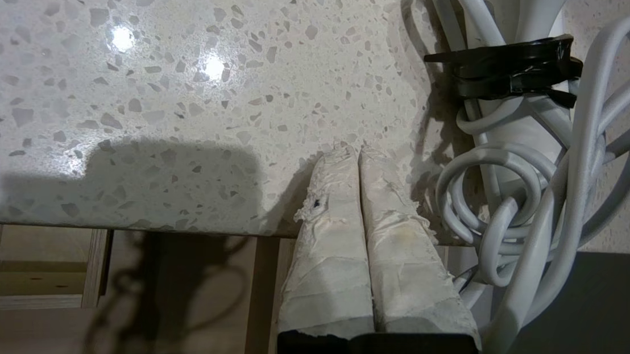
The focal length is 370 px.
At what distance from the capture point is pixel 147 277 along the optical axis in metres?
0.616

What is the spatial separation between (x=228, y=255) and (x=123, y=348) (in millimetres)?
216

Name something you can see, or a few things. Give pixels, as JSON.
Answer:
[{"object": "hair dryer", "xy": [519, 128]}]

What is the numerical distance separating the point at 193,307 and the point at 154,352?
0.294ft

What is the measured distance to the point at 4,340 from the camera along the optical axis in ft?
1.731

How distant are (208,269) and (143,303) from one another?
0.115 m

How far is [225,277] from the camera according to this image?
67.4cm

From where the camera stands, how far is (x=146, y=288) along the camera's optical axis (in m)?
0.614

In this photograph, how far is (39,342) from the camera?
1.790 ft

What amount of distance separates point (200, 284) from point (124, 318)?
0.415 ft

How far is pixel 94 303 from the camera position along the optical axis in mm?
505

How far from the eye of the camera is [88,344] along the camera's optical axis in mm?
574

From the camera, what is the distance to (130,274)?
1.983ft

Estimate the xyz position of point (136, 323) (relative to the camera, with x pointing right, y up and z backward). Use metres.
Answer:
(-0.292, -0.239, -0.605)

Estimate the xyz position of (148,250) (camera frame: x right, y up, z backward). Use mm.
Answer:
(-279, -122, -619)
